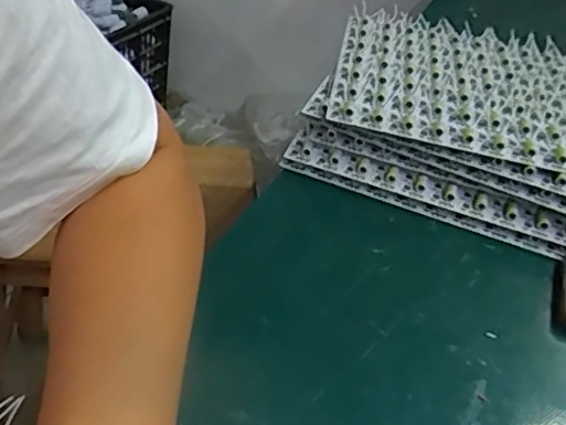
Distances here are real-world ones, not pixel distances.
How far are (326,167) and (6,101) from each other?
0.984 feet

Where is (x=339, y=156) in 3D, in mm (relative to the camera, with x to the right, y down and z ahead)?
(42, -44, 516)

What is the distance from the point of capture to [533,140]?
1.694 ft

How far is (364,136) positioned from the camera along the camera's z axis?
0.51 metres

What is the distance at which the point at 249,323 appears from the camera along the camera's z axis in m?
0.38

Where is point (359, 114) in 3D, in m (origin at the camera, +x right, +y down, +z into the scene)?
(0.056, -0.075, 0.506)

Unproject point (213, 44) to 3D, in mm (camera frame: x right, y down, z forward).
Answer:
(-183, -427, 1648)

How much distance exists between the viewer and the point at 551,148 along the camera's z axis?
511 mm

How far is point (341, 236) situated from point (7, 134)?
26.9 cm

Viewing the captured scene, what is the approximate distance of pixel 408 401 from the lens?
35.7cm

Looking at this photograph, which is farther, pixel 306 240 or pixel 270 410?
pixel 306 240

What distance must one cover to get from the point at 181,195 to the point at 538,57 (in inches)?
18.37

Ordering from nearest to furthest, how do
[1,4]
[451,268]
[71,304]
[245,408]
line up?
1. [1,4]
2. [71,304]
3. [245,408]
4. [451,268]

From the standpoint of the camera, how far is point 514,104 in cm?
56.4

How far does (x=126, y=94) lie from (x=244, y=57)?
137.0cm

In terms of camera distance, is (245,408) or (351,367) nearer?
(245,408)

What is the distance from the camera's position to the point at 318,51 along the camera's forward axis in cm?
152.7

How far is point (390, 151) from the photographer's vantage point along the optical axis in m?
0.51

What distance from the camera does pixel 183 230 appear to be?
1.059ft

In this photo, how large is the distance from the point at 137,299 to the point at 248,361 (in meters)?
0.10

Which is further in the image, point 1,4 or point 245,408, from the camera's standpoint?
point 245,408

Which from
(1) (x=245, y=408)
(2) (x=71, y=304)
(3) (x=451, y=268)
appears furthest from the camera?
(3) (x=451, y=268)

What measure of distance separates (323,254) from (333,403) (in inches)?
4.92
